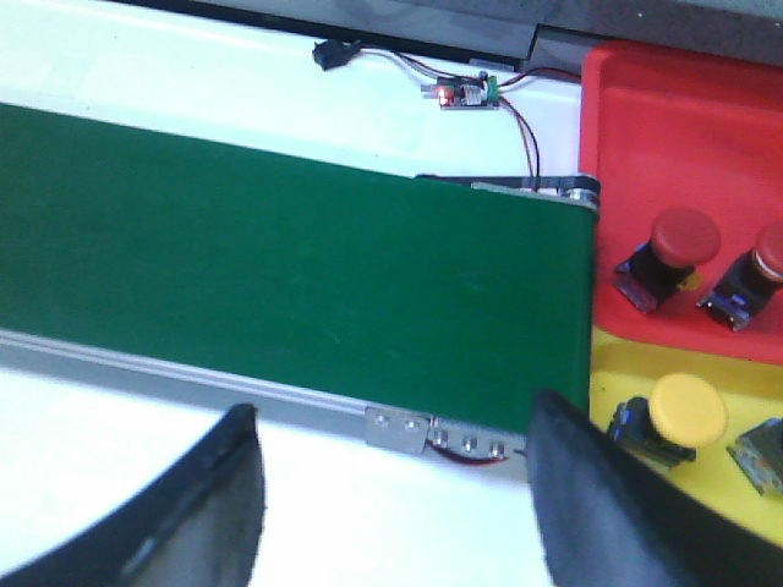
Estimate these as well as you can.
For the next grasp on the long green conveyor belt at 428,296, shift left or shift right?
right
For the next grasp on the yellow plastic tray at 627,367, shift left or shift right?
right
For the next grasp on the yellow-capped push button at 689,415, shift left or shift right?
right
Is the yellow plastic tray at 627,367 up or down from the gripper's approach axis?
In the tool frame, the vertical direction toward the yellow plastic tray at 627,367 is down.
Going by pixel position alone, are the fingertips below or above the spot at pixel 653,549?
The fingertips appear above the spot at pixel 653,549 in the image.
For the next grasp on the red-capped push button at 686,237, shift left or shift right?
right
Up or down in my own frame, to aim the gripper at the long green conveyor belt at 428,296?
Go down.
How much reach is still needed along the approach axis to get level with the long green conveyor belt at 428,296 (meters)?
Roughly 0.209 m ahead of the tips.
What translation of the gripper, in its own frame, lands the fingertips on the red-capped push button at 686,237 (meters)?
Go 0.165 m right, 0.028 m down and 0.234 m forward.
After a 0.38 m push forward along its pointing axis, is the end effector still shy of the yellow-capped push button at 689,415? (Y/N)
N
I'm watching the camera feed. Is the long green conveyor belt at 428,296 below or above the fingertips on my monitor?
In the photo, the long green conveyor belt at 428,296 is above the fingertips.
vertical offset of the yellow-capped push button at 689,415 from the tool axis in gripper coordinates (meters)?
Shift 0.096 m down.
